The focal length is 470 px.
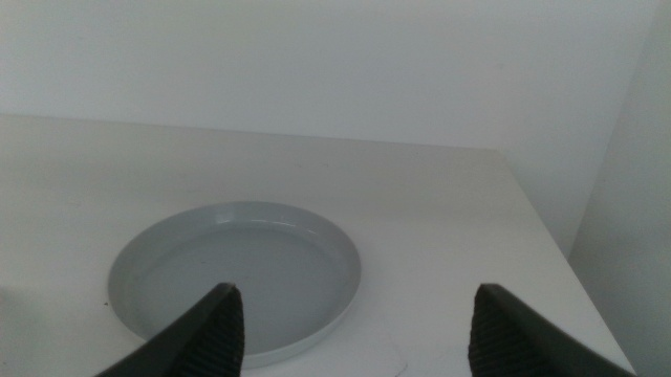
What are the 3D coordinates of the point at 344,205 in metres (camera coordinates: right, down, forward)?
(0.009, 0.019, 0.500)

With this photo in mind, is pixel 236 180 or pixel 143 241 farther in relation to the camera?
pixel 236 180

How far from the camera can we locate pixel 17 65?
0.62 metres

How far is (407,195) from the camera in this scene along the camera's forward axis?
0.53 metres

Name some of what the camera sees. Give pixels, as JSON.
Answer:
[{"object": "grey bowl", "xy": [240, 278]}]

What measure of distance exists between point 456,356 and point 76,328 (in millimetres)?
265

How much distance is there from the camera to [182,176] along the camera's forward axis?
527 millimetres

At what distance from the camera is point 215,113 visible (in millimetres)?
644

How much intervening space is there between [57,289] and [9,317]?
3.6 cm

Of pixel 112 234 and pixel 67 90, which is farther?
pixel 67 90

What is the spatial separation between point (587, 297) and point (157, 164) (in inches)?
17.92

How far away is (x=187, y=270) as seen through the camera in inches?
15.22

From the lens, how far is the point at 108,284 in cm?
34.9

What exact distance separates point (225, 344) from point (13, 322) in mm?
312

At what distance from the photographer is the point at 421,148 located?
0.65m

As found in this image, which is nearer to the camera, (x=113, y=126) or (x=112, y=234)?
(x=112, y=234)

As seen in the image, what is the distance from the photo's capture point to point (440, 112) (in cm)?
63.4

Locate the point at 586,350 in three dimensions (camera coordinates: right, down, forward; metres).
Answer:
(0.045, 0.029, 0.085)
